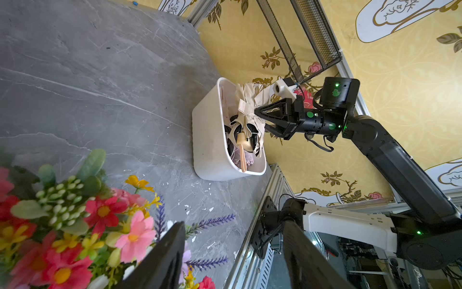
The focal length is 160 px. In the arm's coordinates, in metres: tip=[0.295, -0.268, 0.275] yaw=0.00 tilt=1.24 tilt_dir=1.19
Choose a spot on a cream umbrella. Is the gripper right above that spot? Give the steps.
Cream umbrella: at (246, 105)
Going straight down, the gripper lands at: (101, 248)
Error right in the image ~ 0.144 m
Error up in the image ~ 0.270 m
Image right, in the arm's axes = (cos(yaw), sin(yaw)) = (cos(0.00), sin(0.00)) = (1.000, 0.000)
Image up, in the arm's axes = (-sin(yaw), cos(yaw)) = (0.000, 1.000)
Move = error right * image right + error up * image up = 0.144 * (1.000, 0.000) + 0.270 * (0.000, 1.000) = (0.144, 0.270) m
Target = tip + move = (0.295, -0.268) + (0.144, 0.270) = (0.439, 0.002) m
Length of the move = sqrt(0.144**2 + 0.270**2) = 0.306 m
Lined up (within 0.02 m)? 0.306 >= 0.02, so no
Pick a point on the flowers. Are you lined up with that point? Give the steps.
Flowers: at (75, 225)
Going straight down, the gripper lands at: (101, 248)
Error right in the image ~ -0.062 m
Error up in the image ~ 0.005 m
Image right, in the arm's axes = (cos(yaw), sin(yaw)) = (cos(0.00), sin(0.00)) = (1.000, 0.000)
Image up, in the arm's axes = (-sin(yaw), cos(yaw)) = (0.000, 1.000)
Move = error right * image right + error up * image up = -0.062 * (1.000, 0.000) + 0.005 * (0.000, 1.000) = (-0.062, 0.005) m
Target = tip + move = (0.295, -0.268) + (-0.062, 0.005) = (0.233, -0.263) m
Length of the move = sqrt((-0.062)**2 + 0.005**2) = 0.062 m
Lined up (within 0.02 m)? 0.062 >= 0.02, so no
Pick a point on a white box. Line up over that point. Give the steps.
White box: at (209, 150)
Going straight down, the gripper lands at: (101, 248)
Error right in the image ~ 0.120 m
Error up in the image ~ 0.182 m
Image right, in the arm's axes = (cos(yaw), sin(yaw)) = (cos(0.00), sin(0.00)) = (1.000, 0.000)
Image up, in the arm's axes = (-sin(yaw), cos(yaw)) = (0.000, 1.000)
Move = error right * image right + error up * image up = 0.120 * (1.000, 0.000) + 0.182 * (0.000, 1.000) = (0.120, 0.182) m
Target = tip + move = (0.295, -0.268) + (0.120, 0.182) = (0.415, -0.086) m
Length of the move = sqrt(0.120**2 + 0.182**2) = 0.218 m
Already lined up (within 0.02 m)? 0.218 >= 0.02, so no
